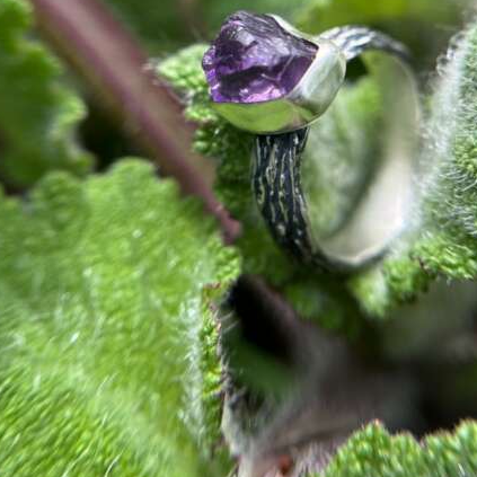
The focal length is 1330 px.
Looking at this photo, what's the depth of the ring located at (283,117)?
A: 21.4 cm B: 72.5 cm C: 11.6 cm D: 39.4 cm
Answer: C
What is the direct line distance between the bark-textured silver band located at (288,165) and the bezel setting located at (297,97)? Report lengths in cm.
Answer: 0.9 cm.
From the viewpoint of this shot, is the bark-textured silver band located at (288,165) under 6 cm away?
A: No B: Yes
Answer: A
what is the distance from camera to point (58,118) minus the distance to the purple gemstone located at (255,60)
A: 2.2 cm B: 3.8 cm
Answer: B
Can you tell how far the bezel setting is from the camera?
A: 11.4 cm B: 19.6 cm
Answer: A
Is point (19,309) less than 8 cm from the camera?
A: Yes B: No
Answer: B
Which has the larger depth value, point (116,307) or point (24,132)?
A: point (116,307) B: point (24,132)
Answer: B
